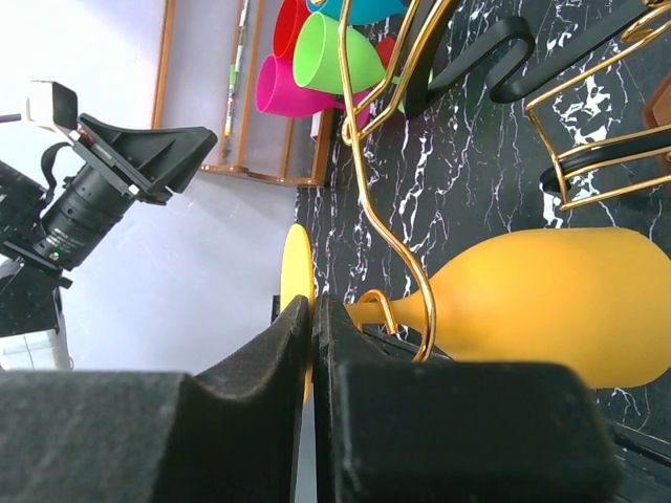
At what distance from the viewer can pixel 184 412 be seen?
0.040m

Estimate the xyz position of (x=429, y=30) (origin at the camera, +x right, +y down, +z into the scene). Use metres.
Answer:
(0.033, -0.079, 0.145)

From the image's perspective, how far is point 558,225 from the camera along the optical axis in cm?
38.5

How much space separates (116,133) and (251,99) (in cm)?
43.3

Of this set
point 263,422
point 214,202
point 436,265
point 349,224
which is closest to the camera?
point 263,422

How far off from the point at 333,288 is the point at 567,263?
56.7 cm

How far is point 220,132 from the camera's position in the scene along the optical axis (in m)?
0.812

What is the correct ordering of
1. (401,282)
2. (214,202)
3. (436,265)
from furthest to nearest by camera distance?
1. (214,202)
2. (401,282)
3. (436,265)

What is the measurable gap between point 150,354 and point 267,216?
370mm

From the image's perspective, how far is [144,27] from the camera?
74.3 centimetres

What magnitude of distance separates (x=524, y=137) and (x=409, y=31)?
0.313m

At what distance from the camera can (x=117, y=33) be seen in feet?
2.379

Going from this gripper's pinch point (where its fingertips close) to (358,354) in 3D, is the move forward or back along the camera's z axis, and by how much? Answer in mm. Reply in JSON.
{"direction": "back", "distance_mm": 61}

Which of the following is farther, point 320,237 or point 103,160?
point 320,237

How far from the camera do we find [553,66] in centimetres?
17.9

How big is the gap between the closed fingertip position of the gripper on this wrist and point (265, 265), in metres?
0.780

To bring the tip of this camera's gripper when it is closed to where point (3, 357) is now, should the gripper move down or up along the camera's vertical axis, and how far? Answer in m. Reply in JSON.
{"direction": "down", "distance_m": 0.087}

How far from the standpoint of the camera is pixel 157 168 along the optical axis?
0.408m

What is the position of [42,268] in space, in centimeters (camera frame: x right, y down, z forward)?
(-29.1, 1.3, 40.4)

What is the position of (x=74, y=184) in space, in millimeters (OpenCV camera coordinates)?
(-256, -69, 400)

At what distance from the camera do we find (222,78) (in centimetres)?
80.6

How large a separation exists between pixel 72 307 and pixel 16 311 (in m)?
0.385

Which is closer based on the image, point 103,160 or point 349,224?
point 103,160

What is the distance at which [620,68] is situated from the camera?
346 millimetres

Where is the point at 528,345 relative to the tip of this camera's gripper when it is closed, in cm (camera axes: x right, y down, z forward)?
(8.7, 2.0, 1.8)

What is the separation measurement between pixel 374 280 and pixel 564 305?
18.24 inches

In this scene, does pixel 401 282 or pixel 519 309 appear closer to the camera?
pixel 519 309
